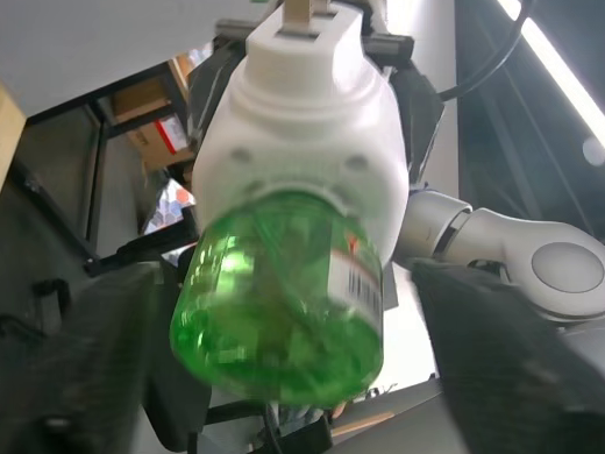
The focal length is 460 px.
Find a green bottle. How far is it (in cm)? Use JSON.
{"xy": [312, 326], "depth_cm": 8.8}
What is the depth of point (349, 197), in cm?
10.6
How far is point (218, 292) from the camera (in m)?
0.092
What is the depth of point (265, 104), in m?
0.094
